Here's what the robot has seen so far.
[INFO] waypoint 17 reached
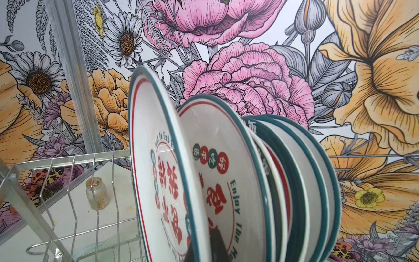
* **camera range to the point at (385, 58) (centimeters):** 29.5
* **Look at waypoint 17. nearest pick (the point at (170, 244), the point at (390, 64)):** point at (170, 244)
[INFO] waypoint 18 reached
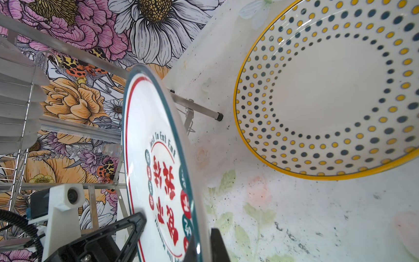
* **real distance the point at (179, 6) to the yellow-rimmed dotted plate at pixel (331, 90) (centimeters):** 40.4
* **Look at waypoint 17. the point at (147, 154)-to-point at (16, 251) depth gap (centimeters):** 17.0
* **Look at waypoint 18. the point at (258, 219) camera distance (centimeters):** 25.0
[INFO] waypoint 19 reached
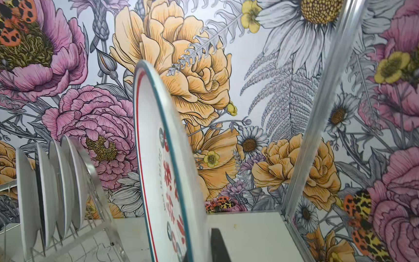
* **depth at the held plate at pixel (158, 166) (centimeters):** 18.6
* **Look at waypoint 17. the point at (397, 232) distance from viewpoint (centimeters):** 41.6
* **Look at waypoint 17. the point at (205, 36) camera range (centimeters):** 36.6
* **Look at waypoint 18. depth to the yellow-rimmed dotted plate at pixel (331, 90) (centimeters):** 20.6
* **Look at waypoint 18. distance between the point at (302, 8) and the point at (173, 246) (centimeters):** 29.9
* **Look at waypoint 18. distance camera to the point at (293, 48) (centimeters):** 24.3
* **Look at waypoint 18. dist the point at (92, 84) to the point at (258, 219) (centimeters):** 64.7
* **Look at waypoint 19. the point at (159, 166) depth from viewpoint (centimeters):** 18.4
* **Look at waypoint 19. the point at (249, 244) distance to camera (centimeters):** 58.9
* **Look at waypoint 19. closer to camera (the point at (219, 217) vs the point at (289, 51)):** point at (289, 51)
